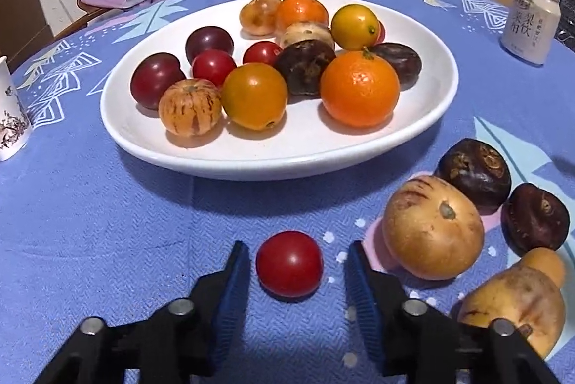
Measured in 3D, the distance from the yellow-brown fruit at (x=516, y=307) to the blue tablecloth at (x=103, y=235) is 19.5 cm.
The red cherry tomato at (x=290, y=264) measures 2.6 cm across.
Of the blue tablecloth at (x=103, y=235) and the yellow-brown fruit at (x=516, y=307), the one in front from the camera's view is the yellow-brown fruit.
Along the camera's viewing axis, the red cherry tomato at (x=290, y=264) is 10.8 cm out.
